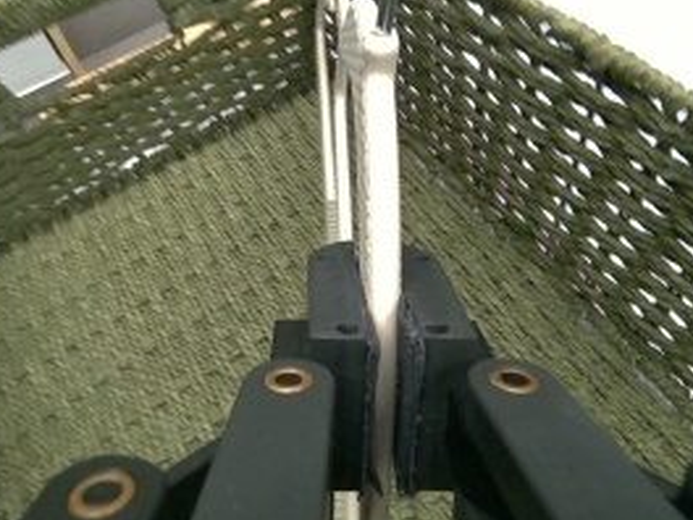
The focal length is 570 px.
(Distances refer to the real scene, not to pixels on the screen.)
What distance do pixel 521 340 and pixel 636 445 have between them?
5.6cm

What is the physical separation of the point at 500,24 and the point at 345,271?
139 millimetres

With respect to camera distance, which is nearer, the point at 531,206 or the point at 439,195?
the point at 531,206

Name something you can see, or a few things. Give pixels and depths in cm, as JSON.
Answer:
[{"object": "green woven basket", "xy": [56, 324], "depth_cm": 27.2}]

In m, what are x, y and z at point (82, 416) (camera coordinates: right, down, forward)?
(-0.117, 0.069, 0.245)

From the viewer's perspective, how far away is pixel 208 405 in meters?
0.242

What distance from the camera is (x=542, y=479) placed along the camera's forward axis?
5.7 cm

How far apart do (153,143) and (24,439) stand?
0.550 feet

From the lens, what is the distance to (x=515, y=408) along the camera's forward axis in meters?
0.068

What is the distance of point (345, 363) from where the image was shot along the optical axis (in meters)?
0.081

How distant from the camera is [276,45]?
32.1 cm

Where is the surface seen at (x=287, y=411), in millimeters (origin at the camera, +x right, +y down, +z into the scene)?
(-7, 18, 66)

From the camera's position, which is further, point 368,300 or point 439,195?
point 439,195

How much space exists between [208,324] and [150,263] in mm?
50

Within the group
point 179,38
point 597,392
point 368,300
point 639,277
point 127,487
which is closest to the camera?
point 127,487

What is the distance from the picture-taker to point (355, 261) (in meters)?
0.108

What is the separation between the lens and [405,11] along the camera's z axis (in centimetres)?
24.9

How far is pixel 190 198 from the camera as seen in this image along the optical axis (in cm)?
30.7
